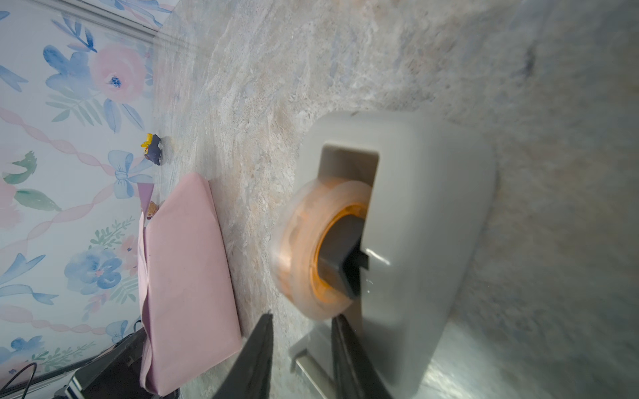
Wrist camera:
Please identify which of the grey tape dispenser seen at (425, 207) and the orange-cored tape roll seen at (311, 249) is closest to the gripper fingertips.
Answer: The orange-cored tape roll.
